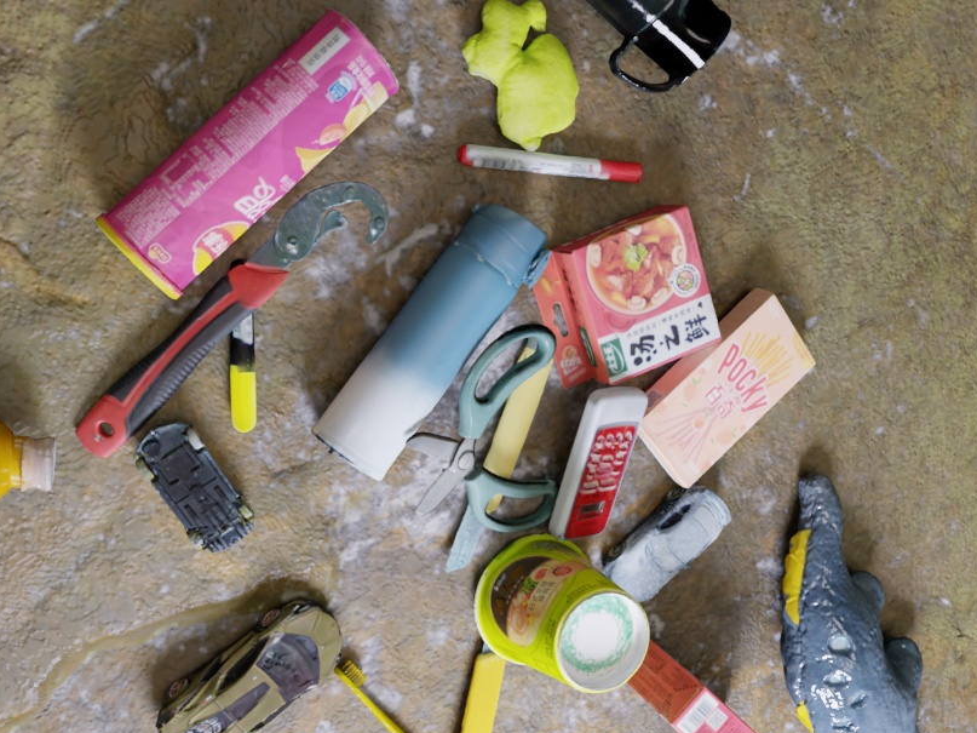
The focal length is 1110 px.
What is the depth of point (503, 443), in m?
0.871
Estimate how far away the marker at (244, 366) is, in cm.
79.8
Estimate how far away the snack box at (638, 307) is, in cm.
87.0
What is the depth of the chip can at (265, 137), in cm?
74.2
